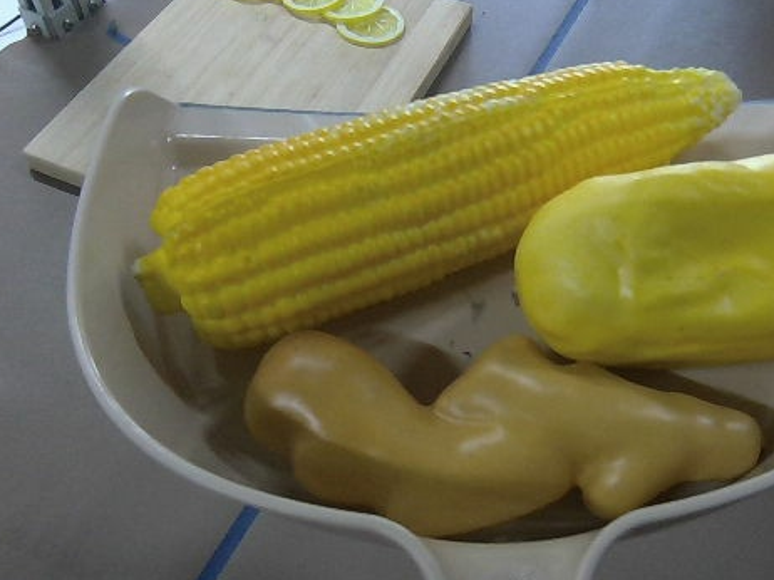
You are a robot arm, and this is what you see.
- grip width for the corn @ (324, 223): 4.6 centimetres
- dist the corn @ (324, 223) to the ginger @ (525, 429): 7.4 centimetres
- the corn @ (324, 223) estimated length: 17.7 centimetres
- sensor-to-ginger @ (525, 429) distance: 18.3 centimetres
